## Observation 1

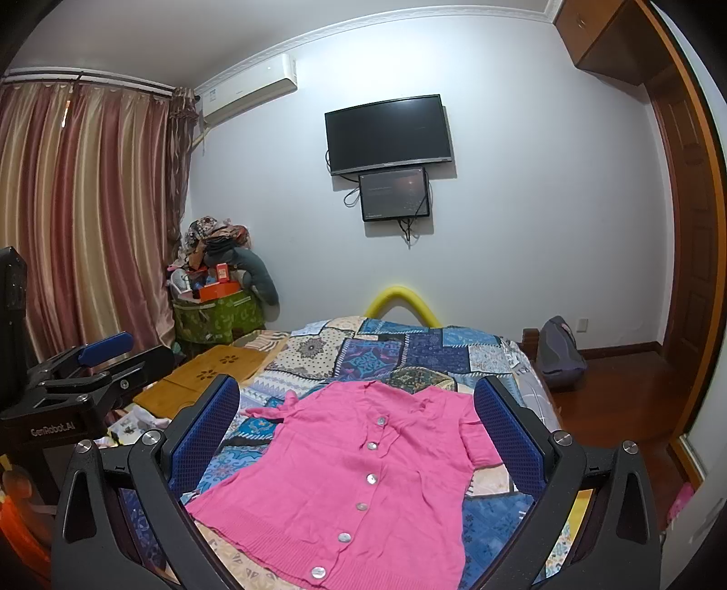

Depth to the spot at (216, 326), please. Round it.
approximately 167 centimeters

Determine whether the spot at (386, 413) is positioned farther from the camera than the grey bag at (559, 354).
no

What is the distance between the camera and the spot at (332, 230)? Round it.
approximately 176 centimeters

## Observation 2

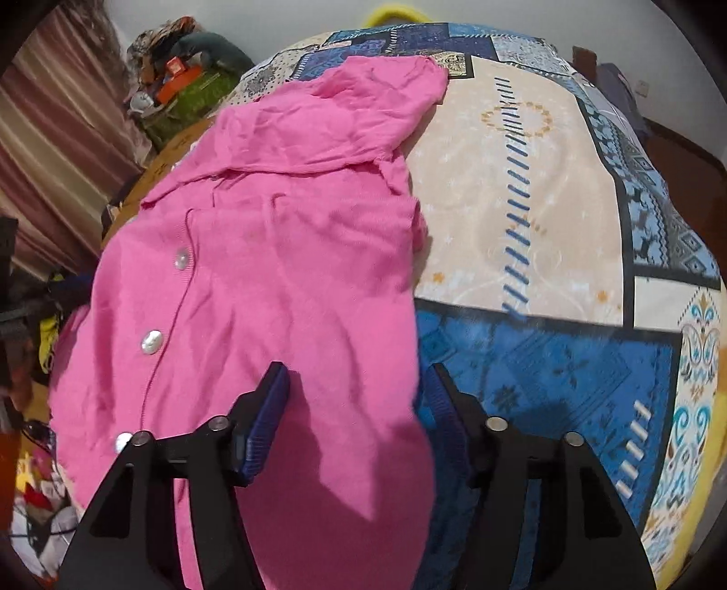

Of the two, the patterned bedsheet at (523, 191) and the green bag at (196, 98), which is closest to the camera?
the patterned bedsheet

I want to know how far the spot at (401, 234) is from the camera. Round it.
approximately 13 centimeters

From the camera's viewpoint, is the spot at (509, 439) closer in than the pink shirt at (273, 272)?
yes

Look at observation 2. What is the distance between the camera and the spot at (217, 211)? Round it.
approximately 16 centimeters

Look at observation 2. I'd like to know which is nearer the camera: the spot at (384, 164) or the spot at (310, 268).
the spot at (310, 268)

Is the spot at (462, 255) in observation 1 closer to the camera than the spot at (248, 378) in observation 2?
no

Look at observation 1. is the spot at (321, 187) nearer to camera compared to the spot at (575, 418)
no

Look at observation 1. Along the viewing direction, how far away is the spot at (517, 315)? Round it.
approximately 155 centimeters

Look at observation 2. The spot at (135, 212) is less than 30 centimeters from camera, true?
no

